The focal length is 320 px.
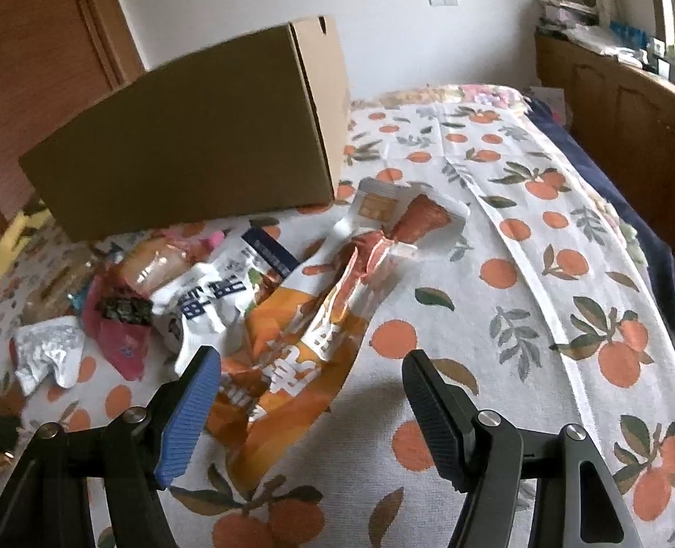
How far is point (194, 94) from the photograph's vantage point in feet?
0.515

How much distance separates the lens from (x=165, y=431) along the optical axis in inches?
2.57

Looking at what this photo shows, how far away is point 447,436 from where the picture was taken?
0.073 m

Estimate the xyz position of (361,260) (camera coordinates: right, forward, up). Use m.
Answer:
(0.011, 0.150, 0.006)

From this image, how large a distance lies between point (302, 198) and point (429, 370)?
152 millimetres

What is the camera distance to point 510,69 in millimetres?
1488

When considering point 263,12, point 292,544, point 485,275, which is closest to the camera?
point 292,544

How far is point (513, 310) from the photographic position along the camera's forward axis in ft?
0.445

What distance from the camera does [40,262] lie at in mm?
266

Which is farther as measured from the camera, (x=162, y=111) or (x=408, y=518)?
(x=162, y=111)

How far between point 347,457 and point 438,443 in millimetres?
41

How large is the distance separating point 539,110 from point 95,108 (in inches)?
48.16

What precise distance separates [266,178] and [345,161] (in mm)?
83

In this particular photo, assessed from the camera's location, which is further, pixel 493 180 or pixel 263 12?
pixel 263 12

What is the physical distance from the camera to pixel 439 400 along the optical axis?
84mm

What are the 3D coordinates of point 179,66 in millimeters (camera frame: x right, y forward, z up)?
(-89, 142, 121)

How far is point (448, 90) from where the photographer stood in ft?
3.358

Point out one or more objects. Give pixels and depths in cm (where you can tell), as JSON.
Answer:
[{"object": "orange bag", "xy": [299, 340], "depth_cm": 12.1}, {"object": "wooden cabinet", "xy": [645, 131]}]
